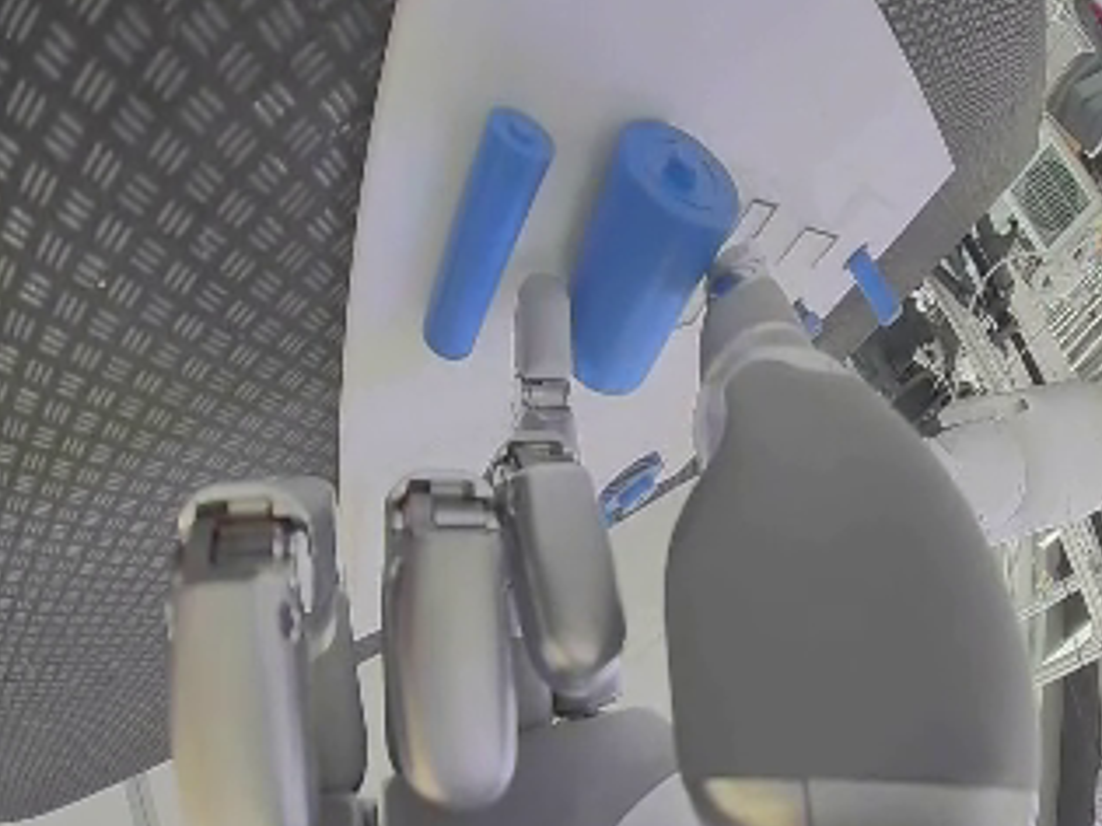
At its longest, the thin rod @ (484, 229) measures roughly 5 centimeters.
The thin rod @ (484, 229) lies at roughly 9 centimeters from the camera.
